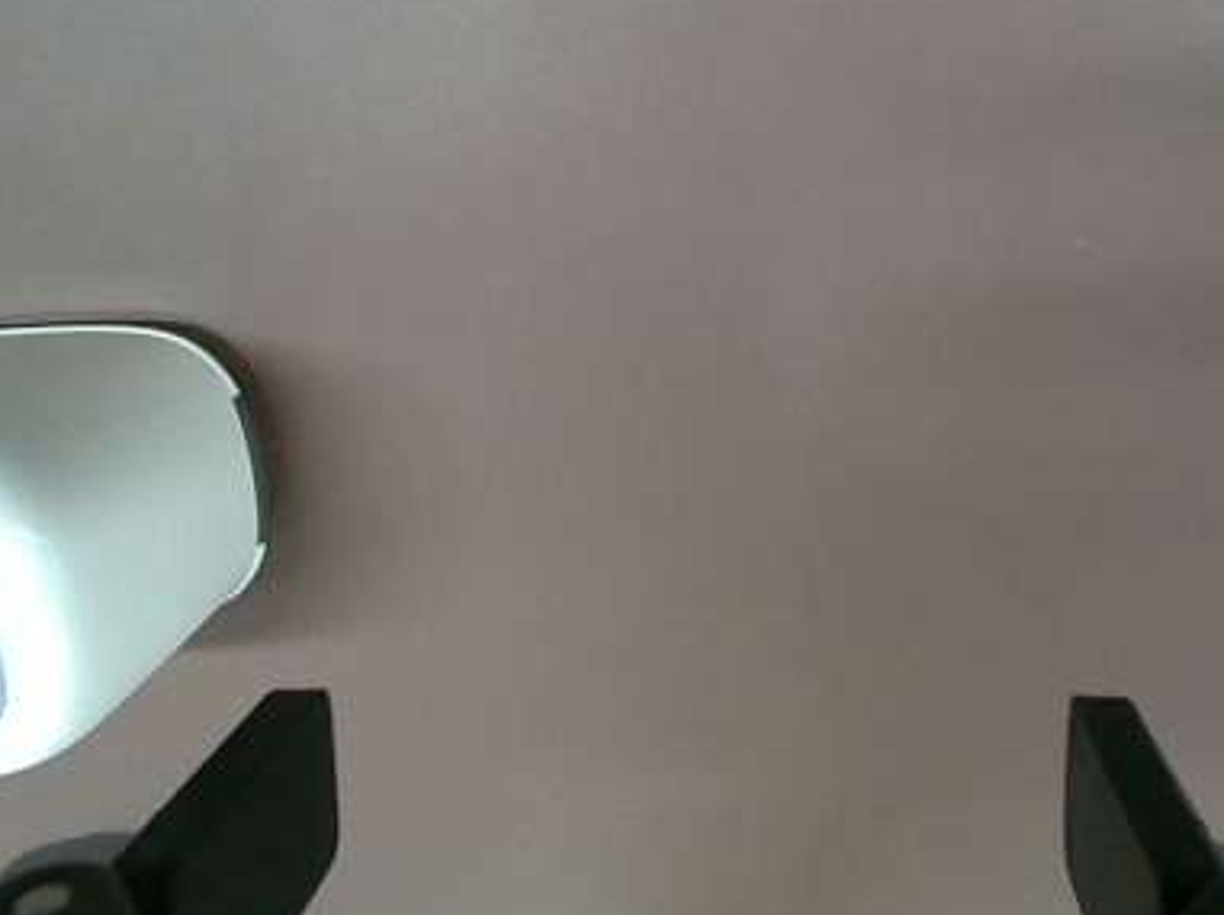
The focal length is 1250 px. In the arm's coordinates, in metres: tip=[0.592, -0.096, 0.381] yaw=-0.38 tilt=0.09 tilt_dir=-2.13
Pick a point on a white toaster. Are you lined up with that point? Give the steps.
White toaster: pixel (1, 547)
Where the gripper would land: (769, 284)
Error right in the image ≈ -0.247 m
Error up in the image ≈ -0.057 m
Image right, in the arm's axes = (cos(yaw), sin(yaw)) = (cos(-0.38), sin(-0.38)) = (0.929, -0.371)
Image up, in the arm's axes = (-sin(yaw), cos(yaw)) = (0.371, 0.929)
Move = error right × image right + error up × image up = -0.247 × (0.929, -0.371) + (-0.057) × (0.371, 0.929) = (-0.251, 0.039) m
Goal = tip + move = (0.592, -0.096) + (-0.251, 0.039) = (0.341, -0.057) m
Distance to move = √((-0.251)² + 0.039²) = 0.254 m
Lined up (within 0.02 m)? 0.254 ≥ 0.02, so no
